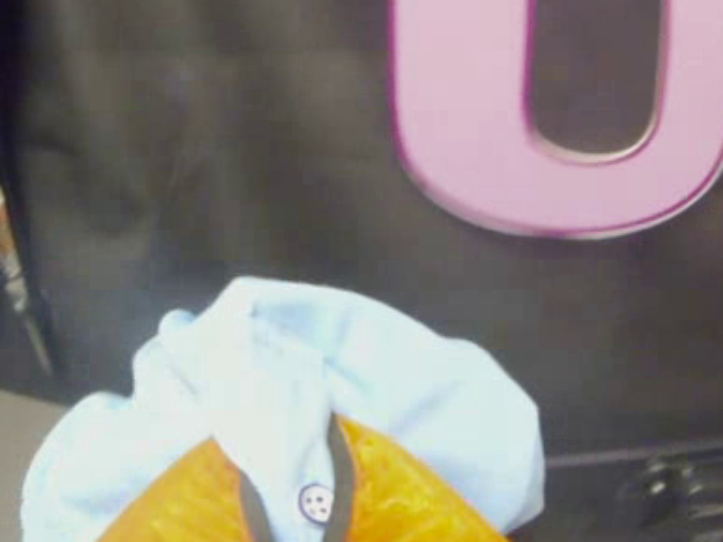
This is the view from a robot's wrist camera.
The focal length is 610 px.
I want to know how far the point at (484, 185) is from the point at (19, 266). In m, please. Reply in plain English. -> Around 0.415 meters, point to point.
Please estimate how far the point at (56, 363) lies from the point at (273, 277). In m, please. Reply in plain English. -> That's roughly 0.248 meters.
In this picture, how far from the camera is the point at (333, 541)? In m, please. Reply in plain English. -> It's 0.094 meters away.
